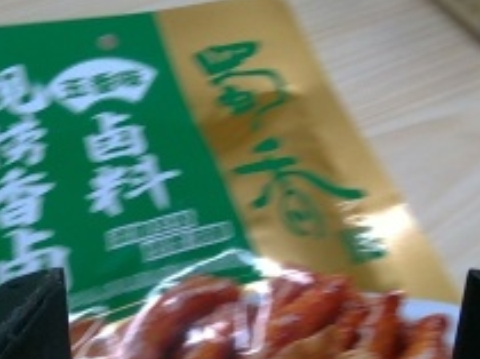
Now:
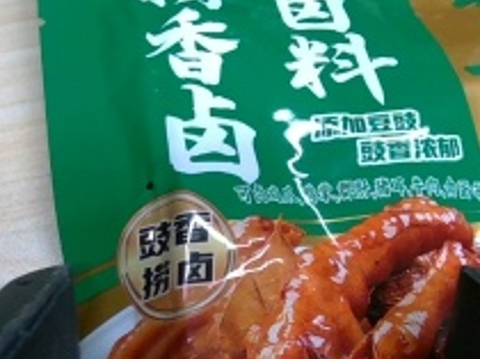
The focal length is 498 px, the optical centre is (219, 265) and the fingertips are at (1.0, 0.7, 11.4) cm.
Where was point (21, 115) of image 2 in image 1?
out of view
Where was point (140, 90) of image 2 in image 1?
out of view
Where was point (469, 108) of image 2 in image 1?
[235, 200]
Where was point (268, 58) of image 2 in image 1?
[77, 191]
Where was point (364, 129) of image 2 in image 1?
[151, 232]
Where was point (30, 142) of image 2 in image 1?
out of view
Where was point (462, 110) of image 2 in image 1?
[230, 202]
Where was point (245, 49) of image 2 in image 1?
[60, 187]
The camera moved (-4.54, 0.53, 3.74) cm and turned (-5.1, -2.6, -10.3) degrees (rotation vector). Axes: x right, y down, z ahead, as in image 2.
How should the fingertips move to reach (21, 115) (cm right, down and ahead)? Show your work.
Same point in image 1: out of view, so can't triangulate
Depth by eye ≈ 12.9 cm
Right of the camera = (x − centre x) × depth / focal length = (21 − 219) × 12.9 / 498 = -5.1 cm
Down from the camera = (y − centre y) × depth / focal length = (115 − 265) × 12.9 / 498 = -3.9 cm
Offset = (right, down, depth) − fingertips = (-5.1, -3.9, 12.9) − (1.0, 0.7, 11.4) = (-6.1, -4.6, 1.5) cm
Between the fingers? no
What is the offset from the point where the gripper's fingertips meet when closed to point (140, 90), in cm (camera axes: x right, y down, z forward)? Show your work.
Same point in image 1: out of view, so can't triangulate
Depth by eye ≈ 12.0 cm
Right of the camera = (x − centre x) × depth / focal length = (140 − 219) × 12.0 / 498 = -1.9 cm
Down from the camera = (y − centre y) × depth / focal length = (90 − 265) × 12.0 / 498 = -4.2 cm
Offset = (right, down, depth) − fingertips = (-1.9, -4.2, 12.0) − (1.0, 0.7, 11.4) = (-2.9, -4.9, 0.6) cm
Between the fingers? no
